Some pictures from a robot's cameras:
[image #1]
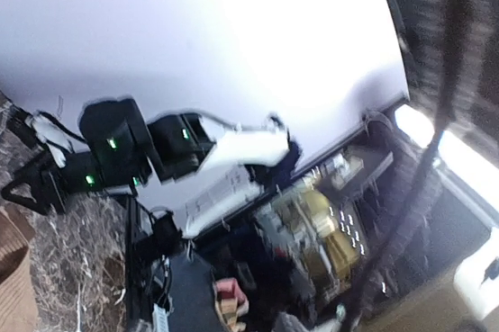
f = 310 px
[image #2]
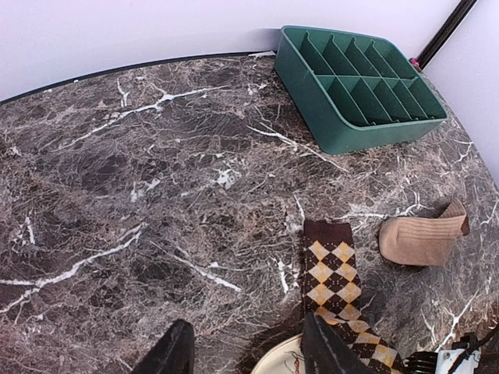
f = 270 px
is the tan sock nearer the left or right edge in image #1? left
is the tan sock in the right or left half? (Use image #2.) right
